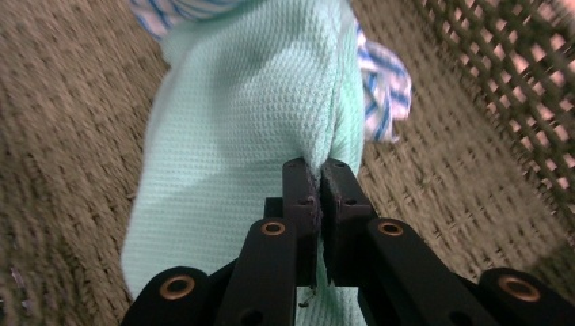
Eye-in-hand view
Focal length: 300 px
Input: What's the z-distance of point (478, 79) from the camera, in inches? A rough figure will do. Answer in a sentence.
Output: From the viewpoint of this photo, point (478, 79) is 7 inches away.
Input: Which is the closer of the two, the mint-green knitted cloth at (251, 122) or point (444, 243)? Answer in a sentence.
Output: Between the mint-green knitted cloth at (251, 122) and point (444, 243), the one that comes first in depth is the mint-green knitted cloth at (251, 122).
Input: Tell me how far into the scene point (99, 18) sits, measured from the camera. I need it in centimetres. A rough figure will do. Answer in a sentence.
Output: Looking through the camera, point (99, 18) is about 18 centimetres away.
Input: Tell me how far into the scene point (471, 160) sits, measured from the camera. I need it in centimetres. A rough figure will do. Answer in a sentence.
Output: Along the camera's viewing axis, point (471, 160) is 18 centimetres out.
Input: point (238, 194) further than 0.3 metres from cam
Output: nope
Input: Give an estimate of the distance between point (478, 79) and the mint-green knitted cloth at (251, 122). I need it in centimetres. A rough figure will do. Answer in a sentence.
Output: A string stretched from point (478, 79) to the mint-green knitted cloth at (251, 122) would measure 15 centimetres.
